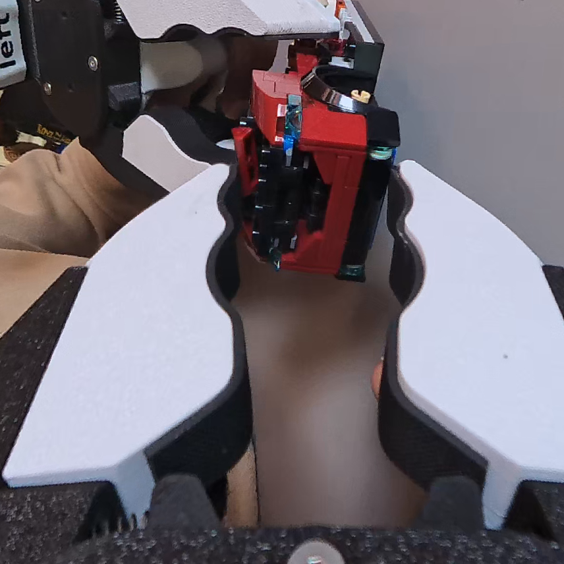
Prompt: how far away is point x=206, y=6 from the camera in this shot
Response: Point x=206, y=6 sits about 16.3 centimeters away.

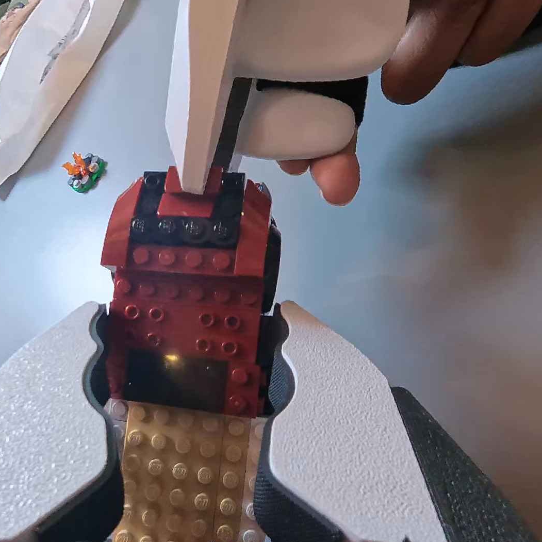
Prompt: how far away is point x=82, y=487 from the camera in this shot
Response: Point x=82, y=487 sits about 6.0 centimeters away.

